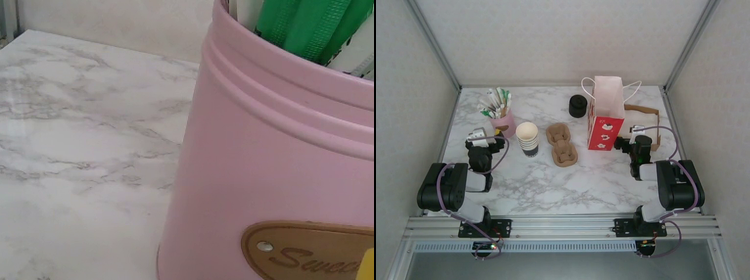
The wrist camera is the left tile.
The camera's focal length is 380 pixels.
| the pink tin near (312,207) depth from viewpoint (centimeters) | 12.8 |
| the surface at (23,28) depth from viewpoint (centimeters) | 50.8 |
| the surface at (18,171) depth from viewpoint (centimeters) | 27.0 |
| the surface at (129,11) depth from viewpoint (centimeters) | 47.8 |
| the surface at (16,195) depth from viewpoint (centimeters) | 25.1 |
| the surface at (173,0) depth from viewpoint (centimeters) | 46.3 |
